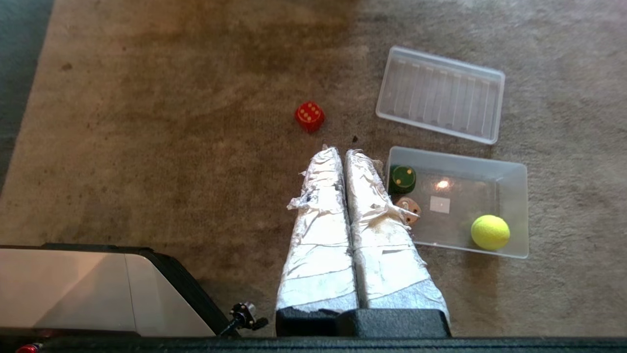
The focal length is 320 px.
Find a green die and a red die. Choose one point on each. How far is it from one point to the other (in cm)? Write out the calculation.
Green die: pixel (402, 178), depth ≈ 61.7 cm
Red die: pixel (310, 115), depth ≈ 66.3 cm
Gap across the image ≈ 22.4 cm
Depth gap = 66.3 − 61.7 = 4.6 cm
Total distance = √(gap across the image² + depth gap²) = √(22.4² + 4.6²) = 22.9 cm
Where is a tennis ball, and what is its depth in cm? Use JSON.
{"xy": [490, 231], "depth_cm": 59.3}
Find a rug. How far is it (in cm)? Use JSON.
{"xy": [146, 147], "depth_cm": 69.5}
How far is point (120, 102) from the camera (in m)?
0.72
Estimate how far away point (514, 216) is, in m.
0.62
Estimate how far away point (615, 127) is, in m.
0.71
